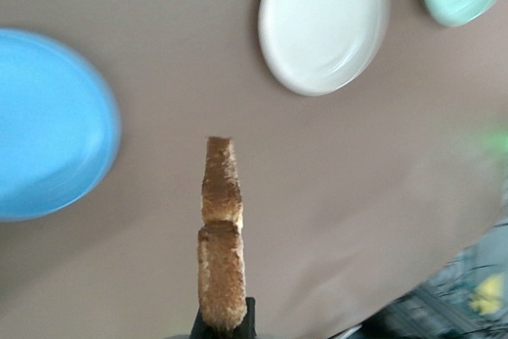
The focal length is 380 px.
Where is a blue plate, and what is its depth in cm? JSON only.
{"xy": [28, 128], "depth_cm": 40.4}
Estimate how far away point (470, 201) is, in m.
0.90
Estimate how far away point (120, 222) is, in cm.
50.4
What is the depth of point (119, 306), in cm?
55.4
